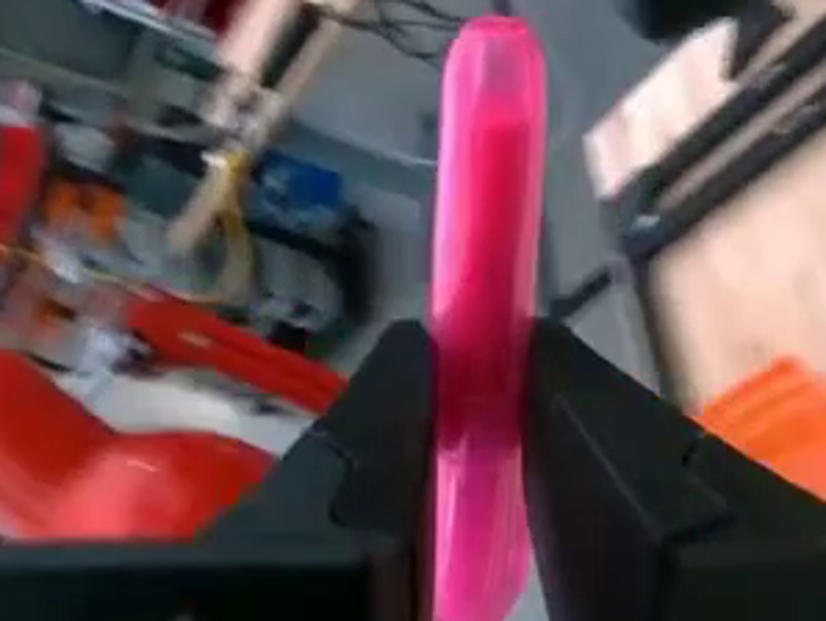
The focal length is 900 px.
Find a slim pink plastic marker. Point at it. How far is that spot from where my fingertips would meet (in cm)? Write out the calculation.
Where the fingertips would meet: at (484, 369), depth ≈ 11.0 cm
Slim pink plastic marker: at (494, 76), depth ≈ 8.5 cm
Ahead = object depth - fingertip depth = 8.5 - 11.0 = -2.5 cm
Right of the fingertips ≈ -0.1 cm
Down from the fingertips ≈ -3.2 cm
Distance = √(ahead² + right² + down²) = √((-2.5)² + (-0.1)² + (-3.2)²) = 4.1 cm
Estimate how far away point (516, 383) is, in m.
0.098
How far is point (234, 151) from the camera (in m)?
2.537
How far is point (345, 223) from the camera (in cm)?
356.2
